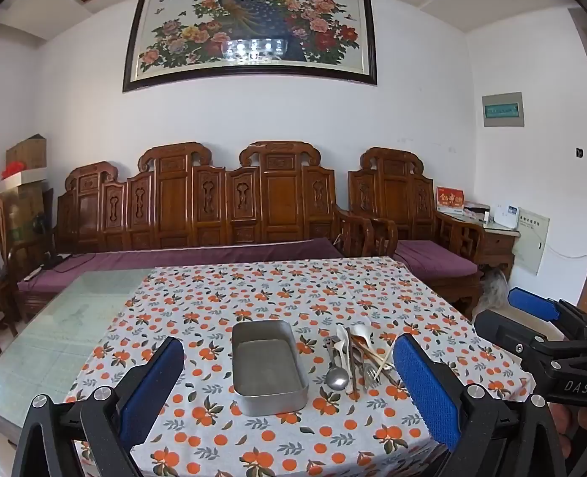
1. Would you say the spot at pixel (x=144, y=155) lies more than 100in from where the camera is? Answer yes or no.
No
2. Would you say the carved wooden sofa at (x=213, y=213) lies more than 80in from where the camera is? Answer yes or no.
No
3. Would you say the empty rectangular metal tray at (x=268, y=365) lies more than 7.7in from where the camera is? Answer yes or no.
Yes
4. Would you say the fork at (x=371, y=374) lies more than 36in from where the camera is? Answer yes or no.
No
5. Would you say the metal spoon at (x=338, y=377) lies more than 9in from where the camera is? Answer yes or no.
Yes
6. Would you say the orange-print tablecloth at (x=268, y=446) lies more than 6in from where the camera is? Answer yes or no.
Yes
